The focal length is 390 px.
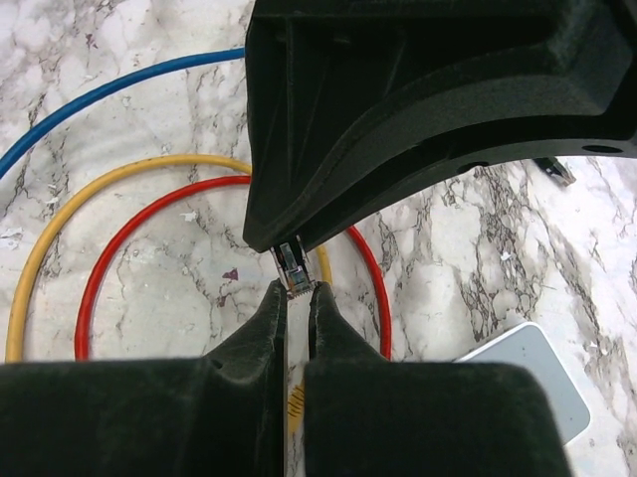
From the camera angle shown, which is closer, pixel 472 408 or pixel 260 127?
pixel 472 408

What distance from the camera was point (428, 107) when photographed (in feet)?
0.249

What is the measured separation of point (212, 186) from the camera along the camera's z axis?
0.249 m

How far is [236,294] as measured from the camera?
229 millimetres

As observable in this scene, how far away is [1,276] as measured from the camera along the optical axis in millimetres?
203

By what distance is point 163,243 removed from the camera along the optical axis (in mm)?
230

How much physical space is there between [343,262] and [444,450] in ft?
0.736

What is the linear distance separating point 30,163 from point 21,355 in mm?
113

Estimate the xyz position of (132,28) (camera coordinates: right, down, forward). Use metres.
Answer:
(-0.140, -0.158, 0.286)

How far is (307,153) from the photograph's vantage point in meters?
0.115

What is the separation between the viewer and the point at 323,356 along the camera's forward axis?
0.080m

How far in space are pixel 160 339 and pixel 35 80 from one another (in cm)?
19.1

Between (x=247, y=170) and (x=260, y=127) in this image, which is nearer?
(x=260, y=127)

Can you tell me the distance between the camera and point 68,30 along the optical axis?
272 mm

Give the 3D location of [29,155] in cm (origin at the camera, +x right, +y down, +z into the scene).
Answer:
(-17.6, -5.2, 23.1)

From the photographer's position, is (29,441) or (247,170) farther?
(247,170)

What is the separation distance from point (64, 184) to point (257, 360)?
215 millimetres

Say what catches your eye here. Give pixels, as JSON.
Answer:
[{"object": "clear plug", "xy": [294, 263]}]
